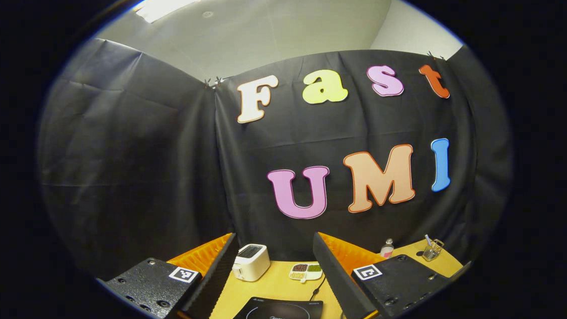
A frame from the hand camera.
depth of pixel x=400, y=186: 59.3 centimetres
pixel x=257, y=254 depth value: 61.1 centimetres
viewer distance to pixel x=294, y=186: 79.0 centimetres
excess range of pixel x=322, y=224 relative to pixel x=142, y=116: 27.3 centimetres
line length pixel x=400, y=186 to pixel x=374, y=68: 73.0 centimetres
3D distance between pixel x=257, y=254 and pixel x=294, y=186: 42.0 centimetres
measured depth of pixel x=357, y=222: 66.5 centimetres
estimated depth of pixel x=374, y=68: 67.3 centimetres
